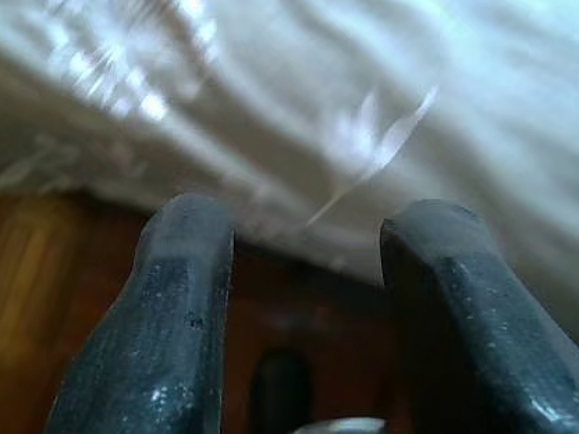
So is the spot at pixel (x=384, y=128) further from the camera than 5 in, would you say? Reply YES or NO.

YES.

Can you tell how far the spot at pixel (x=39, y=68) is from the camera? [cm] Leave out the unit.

27.0

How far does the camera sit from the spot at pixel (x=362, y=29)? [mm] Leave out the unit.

275

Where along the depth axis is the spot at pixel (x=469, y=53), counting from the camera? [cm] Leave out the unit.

27.8

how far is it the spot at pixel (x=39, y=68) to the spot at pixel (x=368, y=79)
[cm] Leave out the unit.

16.1

